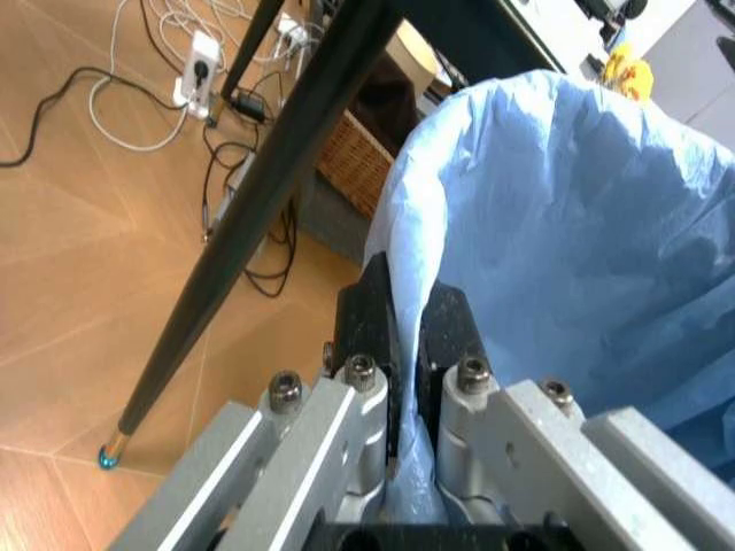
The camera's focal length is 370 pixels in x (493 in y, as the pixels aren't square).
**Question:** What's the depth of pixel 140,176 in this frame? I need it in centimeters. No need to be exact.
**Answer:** 93 cm

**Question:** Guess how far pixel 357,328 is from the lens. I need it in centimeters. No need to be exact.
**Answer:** 11 cm

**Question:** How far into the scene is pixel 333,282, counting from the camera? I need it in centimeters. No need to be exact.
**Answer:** 119 cm

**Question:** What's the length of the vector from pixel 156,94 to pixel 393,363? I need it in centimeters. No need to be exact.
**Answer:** 123 cm

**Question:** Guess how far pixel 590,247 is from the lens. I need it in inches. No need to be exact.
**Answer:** 8 in

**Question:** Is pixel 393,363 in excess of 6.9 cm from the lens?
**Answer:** yes

